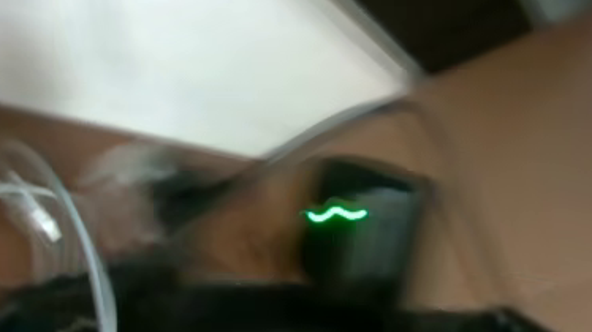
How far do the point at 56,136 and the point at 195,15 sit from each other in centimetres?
26.5

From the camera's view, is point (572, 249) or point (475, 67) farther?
point (475, 67)

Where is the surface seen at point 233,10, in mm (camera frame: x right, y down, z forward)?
(-72, -178, 579)

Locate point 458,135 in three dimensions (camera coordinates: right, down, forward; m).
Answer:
(0.293, -0.057, 0.959)

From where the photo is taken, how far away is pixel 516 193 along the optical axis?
0.91m

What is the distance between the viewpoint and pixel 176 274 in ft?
0.86

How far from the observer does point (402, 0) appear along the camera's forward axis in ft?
2.55

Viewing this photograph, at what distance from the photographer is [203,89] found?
74.0 centimetres

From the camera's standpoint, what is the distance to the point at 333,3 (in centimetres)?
66.2

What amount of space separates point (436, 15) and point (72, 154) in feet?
1.98

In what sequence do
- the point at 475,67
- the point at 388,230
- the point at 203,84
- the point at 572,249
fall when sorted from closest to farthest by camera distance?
the point at 388,230, the point at 203,84, the point at 572,249, the point at 475,67

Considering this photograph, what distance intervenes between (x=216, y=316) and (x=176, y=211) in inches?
2.42

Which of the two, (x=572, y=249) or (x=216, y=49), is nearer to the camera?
(x=216, y=49)

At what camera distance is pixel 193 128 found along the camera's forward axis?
871mm

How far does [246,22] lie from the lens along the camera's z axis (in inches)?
24.11

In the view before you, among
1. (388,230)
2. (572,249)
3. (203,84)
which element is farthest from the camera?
(572,249)

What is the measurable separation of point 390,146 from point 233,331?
31.33 inches

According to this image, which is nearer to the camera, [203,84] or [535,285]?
[203,84]

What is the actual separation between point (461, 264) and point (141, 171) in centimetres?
81.2

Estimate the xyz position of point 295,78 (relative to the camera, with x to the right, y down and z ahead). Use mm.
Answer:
(-3, -137, 800)

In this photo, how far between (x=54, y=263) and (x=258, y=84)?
1.260 ft

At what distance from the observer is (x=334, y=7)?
66.7cm

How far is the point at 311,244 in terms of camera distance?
25.1 cm
